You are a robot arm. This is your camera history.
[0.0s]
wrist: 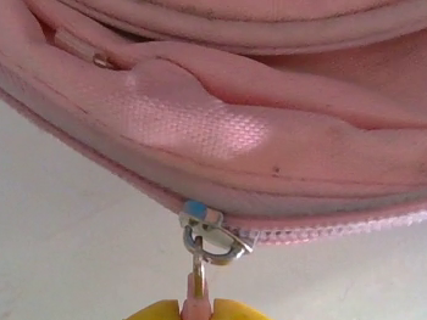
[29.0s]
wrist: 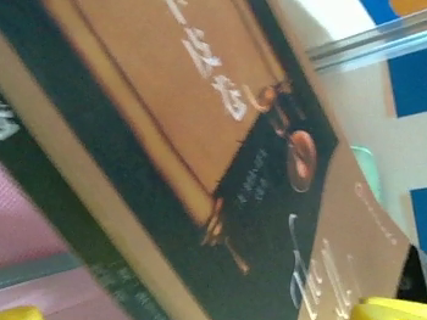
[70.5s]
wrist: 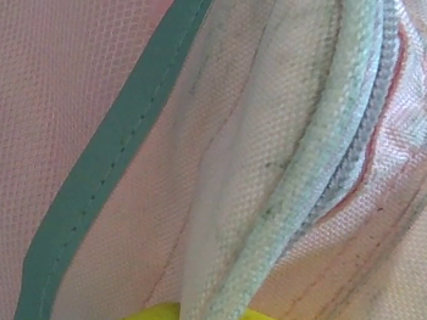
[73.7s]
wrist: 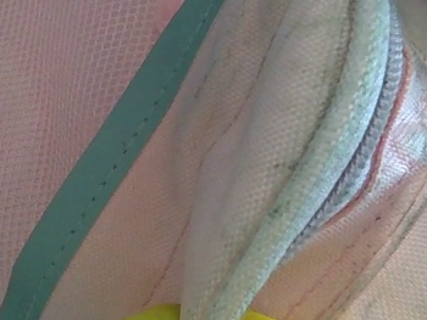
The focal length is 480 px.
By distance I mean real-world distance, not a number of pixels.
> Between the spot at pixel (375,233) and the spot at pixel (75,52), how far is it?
0.079 m
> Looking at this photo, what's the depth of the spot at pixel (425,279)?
0.094 m
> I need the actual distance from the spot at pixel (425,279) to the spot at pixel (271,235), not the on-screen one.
0.040 m
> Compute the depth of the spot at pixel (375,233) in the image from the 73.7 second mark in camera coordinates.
0.093 m
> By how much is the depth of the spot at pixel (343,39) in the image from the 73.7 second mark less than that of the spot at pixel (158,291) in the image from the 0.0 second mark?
0.072 m
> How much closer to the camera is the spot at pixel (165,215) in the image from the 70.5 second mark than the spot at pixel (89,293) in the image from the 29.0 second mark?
0.126 m
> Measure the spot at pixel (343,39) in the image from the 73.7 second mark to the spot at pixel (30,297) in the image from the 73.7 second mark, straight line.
0.089 m
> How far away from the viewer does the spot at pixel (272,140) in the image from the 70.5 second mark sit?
0.079 m
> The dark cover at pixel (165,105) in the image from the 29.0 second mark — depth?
0.115 m
